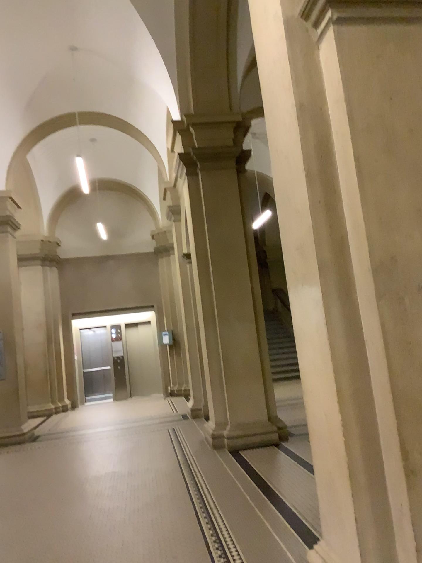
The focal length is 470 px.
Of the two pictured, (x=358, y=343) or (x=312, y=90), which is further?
(x=312, y=90)

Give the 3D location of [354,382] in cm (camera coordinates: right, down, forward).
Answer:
(71, 53, 231)

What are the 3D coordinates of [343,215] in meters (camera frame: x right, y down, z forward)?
(0.69, -0.31, 2.43)

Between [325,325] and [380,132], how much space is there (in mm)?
1015

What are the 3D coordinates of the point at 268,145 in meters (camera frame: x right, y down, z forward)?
(0.35, -0.79, 2.85)

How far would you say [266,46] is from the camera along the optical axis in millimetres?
2732

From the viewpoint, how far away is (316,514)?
133 inches

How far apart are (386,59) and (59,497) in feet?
15.3

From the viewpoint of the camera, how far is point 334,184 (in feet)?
8.07

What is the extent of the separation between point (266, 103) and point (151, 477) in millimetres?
3919

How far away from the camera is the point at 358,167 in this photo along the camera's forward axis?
231cm

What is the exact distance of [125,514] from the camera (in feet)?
13.6

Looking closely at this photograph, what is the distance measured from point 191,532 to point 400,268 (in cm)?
278

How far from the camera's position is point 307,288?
8.21ft

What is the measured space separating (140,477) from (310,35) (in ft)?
14.5

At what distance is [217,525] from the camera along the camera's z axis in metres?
3.74

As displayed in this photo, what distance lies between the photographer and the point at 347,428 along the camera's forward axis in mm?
2305

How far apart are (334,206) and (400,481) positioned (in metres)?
1.36

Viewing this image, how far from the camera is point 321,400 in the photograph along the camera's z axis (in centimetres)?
255
